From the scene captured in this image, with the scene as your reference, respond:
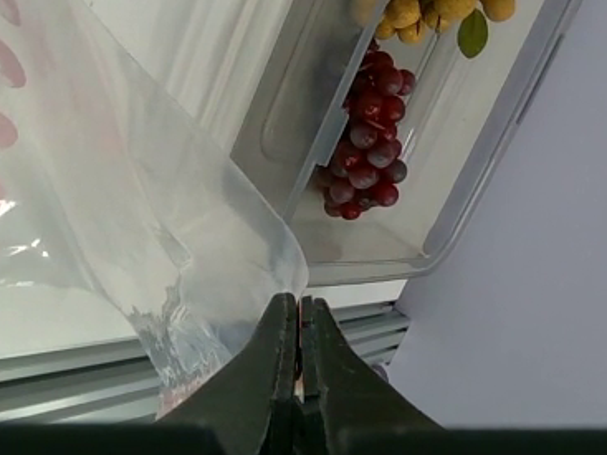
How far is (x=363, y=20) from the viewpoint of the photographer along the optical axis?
0.372m

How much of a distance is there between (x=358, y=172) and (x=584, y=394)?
1.641ft

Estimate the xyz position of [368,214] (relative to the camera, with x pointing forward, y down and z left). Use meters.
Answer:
(0.632, -0.013, -0.063)

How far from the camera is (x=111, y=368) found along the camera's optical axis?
1.568ft

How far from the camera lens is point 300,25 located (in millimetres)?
449

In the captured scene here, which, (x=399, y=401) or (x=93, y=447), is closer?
(x=93, y=447)

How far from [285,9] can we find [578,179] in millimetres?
523

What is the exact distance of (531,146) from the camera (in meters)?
0.836

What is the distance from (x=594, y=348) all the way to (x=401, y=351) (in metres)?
0.266

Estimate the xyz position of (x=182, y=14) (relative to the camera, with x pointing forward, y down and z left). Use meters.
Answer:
(0.371, -0.123, 0.070)

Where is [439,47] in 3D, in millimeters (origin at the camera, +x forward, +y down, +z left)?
(612, -172, -129)

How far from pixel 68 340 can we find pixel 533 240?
2.016ft

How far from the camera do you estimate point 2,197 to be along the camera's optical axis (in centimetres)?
34.2

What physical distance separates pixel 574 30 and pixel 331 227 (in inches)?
18.02

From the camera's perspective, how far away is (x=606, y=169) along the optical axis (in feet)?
2.580

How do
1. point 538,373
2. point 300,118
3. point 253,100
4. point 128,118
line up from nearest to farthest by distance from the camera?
point 128,118
point 253,100
point 300,118
point 538,373

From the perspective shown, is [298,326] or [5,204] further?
[5,204]

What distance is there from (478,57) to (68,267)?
485mm

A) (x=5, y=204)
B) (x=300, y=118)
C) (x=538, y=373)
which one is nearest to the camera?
(x=5, y=204)

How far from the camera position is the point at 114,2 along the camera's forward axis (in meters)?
0.335

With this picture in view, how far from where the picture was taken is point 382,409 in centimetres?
8.1

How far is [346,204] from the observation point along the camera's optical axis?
0.546 metres

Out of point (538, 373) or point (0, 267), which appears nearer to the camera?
point (0, 267)
